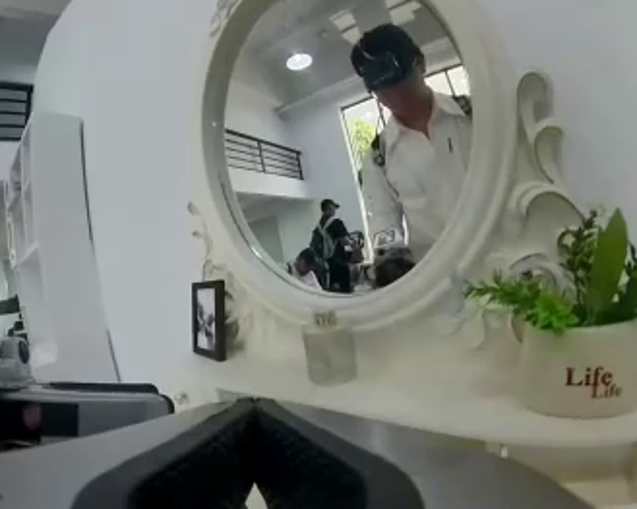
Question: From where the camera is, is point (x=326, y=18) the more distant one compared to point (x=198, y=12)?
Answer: nope

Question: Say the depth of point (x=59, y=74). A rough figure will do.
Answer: 1399mm

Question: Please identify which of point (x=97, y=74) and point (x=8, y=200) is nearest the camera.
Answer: point (x=97, y=74)

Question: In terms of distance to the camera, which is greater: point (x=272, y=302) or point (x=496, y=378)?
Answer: point (x=272, y=302)

